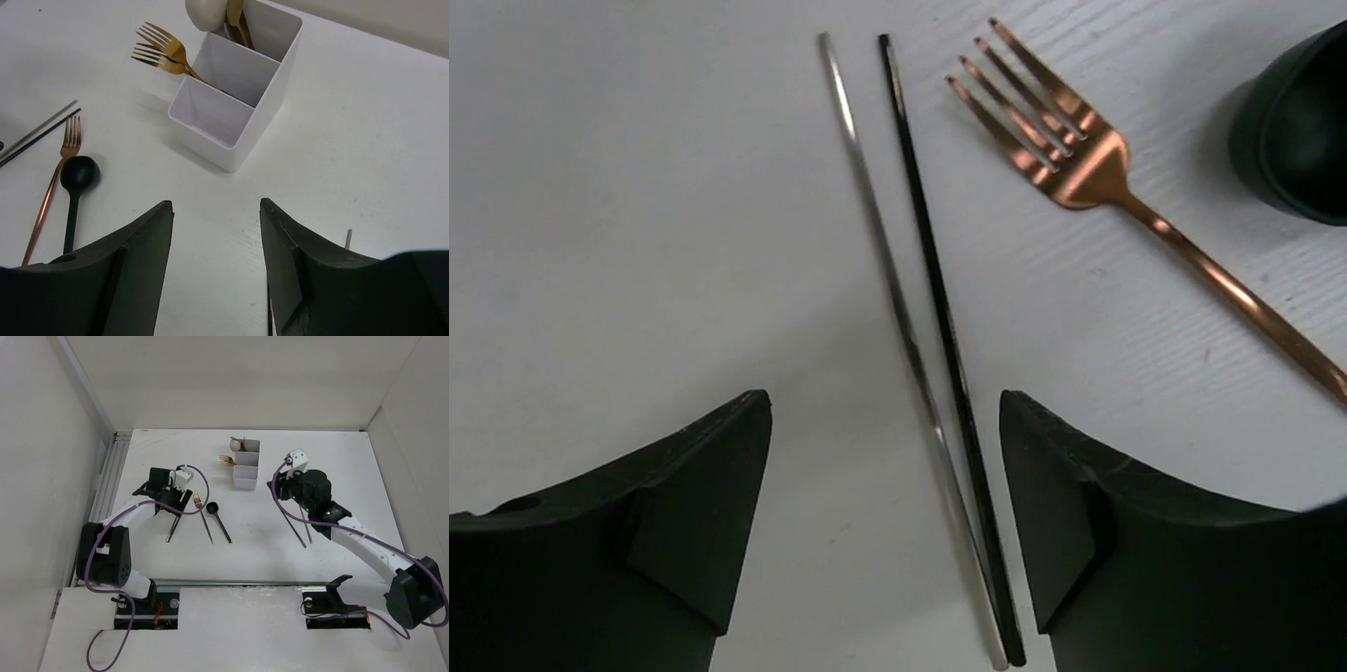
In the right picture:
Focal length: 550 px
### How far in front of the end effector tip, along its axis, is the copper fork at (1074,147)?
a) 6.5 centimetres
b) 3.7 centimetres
a

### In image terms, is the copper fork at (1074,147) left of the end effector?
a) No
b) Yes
a

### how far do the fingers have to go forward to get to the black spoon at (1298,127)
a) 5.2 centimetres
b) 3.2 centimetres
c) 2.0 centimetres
a

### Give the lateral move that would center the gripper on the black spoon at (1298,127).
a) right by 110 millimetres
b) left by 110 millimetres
a

